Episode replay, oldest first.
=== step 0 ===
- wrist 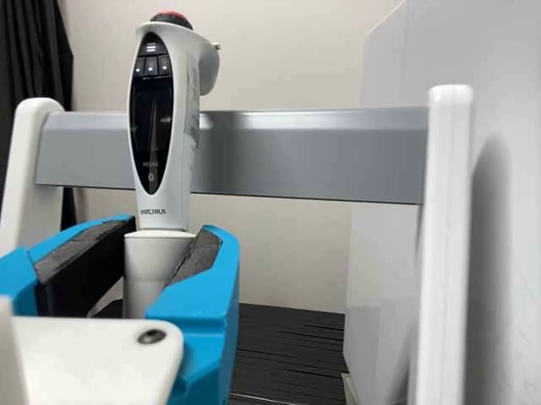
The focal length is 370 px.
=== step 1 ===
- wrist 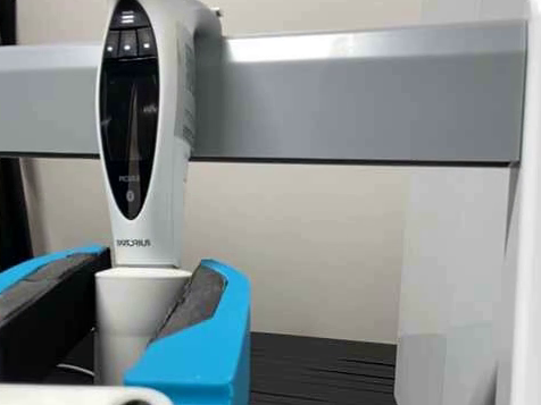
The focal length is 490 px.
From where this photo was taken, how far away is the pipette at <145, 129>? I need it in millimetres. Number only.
135
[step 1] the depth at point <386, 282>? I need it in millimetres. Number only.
836
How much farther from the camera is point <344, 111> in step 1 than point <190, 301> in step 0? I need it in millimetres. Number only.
111
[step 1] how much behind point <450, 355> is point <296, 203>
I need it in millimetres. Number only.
521
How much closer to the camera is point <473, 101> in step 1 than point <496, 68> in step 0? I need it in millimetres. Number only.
28
